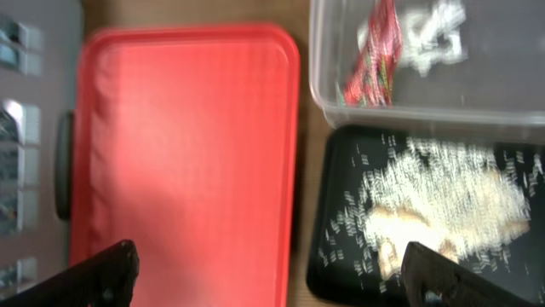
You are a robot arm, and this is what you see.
- TCP line-up move for the red wrapper located at (374, 59): 0.101 m right, 0.043 m up
- TCP advance needed to reach the red wrapper located at (374, 59): 0.212 m
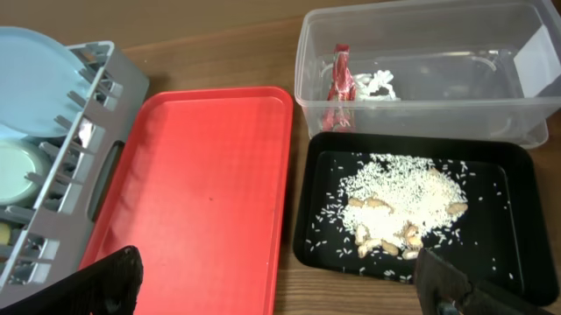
- TCP advance needed to reach the black tray located at (514, 235): 0.196 m
